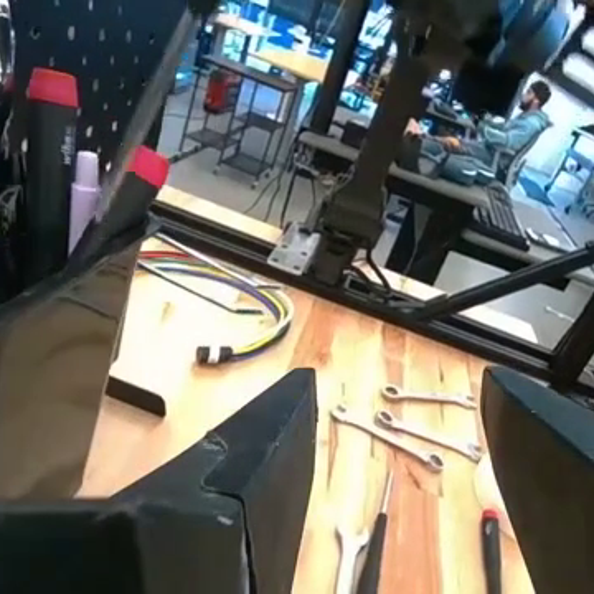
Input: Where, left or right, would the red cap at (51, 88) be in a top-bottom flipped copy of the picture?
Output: left
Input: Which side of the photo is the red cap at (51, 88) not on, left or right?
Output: right
